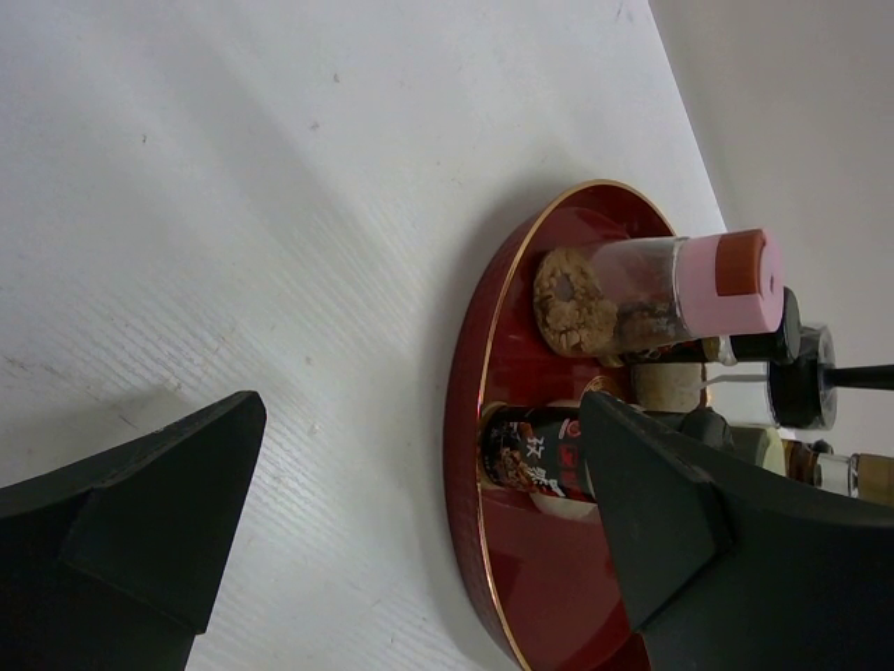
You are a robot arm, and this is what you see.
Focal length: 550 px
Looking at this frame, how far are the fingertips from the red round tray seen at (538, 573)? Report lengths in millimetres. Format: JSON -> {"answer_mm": 181}
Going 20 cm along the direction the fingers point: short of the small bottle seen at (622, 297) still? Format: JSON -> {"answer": false}
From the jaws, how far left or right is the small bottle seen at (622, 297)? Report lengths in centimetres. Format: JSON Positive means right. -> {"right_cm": 9.5}
